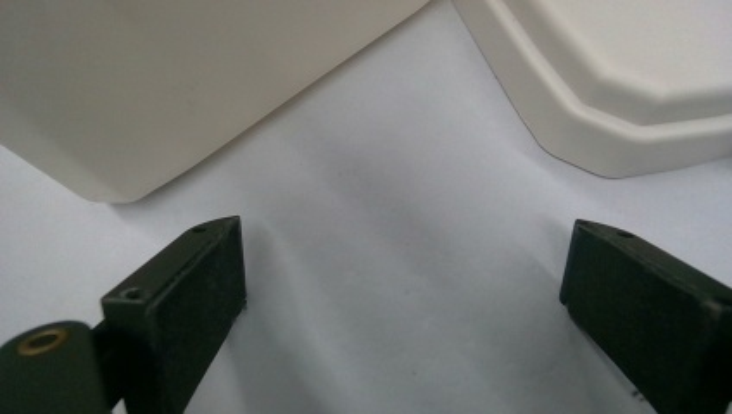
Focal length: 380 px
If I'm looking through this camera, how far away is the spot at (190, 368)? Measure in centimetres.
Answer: 6.4 centimetres
